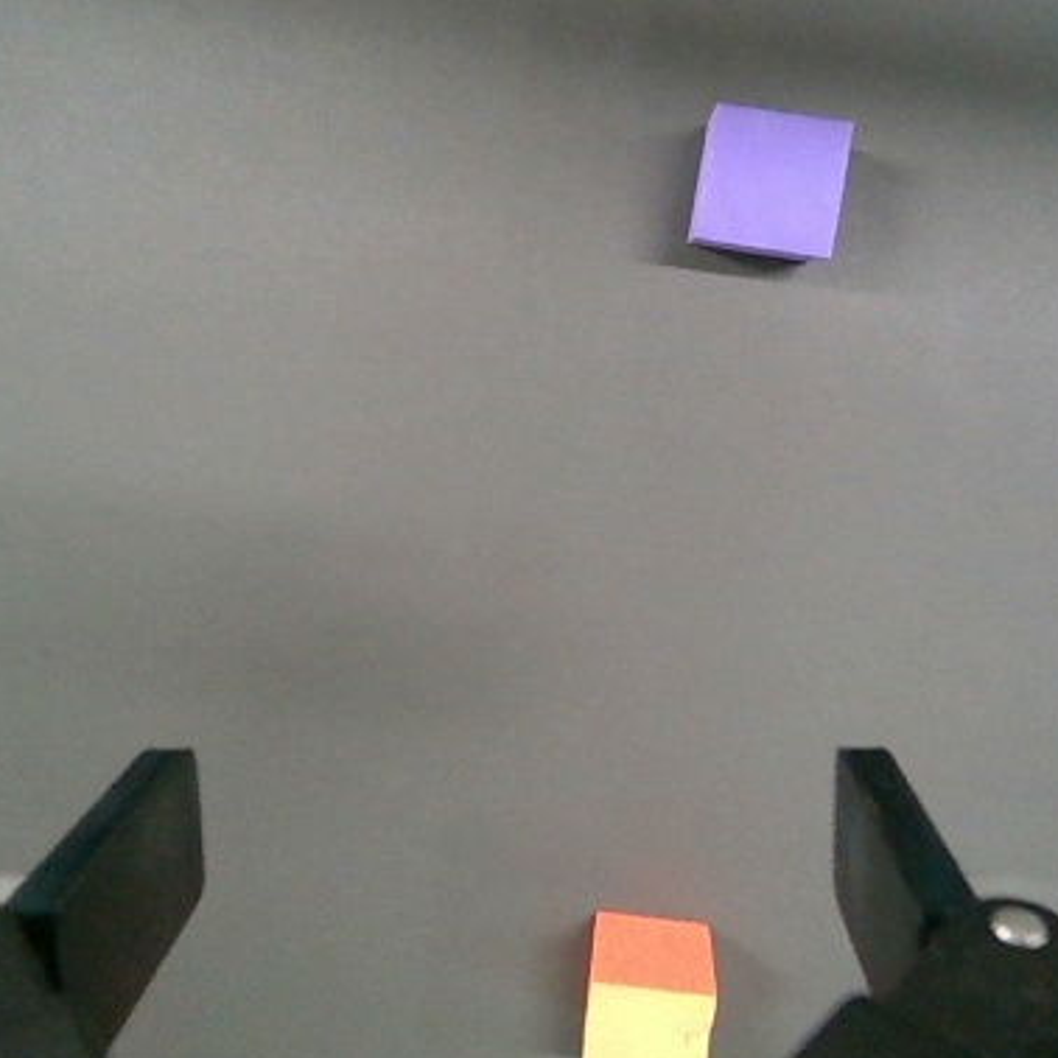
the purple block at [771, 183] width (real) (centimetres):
6
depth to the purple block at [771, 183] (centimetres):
48
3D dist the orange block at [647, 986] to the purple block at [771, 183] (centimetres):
38
